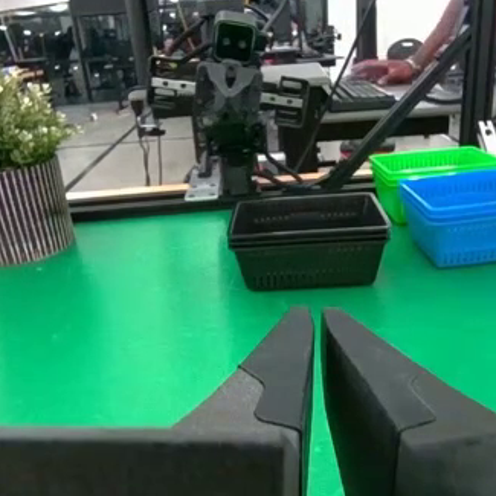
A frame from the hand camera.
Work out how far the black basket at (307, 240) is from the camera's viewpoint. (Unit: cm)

~46.4 centimetres

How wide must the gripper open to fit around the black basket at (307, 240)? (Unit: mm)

~147 millimetres

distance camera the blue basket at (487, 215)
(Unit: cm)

~48.0 centimetres

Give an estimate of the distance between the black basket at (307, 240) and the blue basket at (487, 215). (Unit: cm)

~17.9 centimetres

